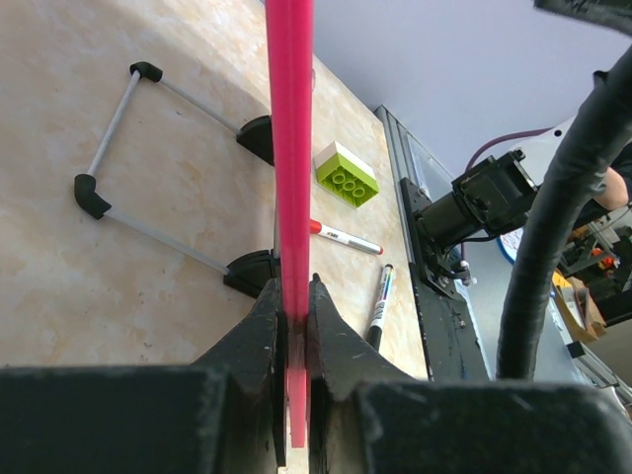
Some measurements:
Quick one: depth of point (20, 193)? 20 cm.
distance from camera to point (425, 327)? 44 cm.
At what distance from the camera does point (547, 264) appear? 9 cm.
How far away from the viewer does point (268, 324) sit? 10 cm.
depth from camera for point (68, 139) 24 cm.
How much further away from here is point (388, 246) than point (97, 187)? 25 cm.
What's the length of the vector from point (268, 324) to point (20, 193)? 17 cm.
